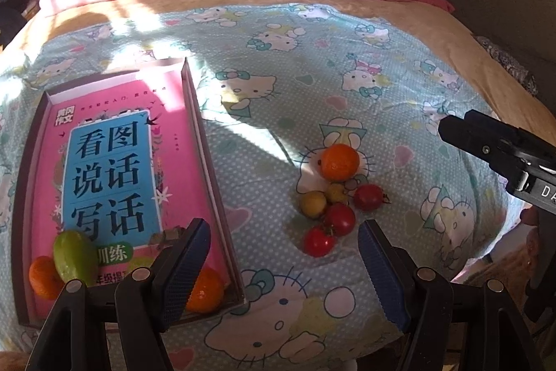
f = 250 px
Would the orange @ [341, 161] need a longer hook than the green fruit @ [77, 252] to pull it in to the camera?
yes
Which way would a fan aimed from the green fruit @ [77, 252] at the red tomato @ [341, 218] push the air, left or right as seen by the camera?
right
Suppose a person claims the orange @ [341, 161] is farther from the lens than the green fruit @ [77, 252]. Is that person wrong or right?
right
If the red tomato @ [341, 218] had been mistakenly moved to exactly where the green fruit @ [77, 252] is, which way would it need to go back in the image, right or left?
right
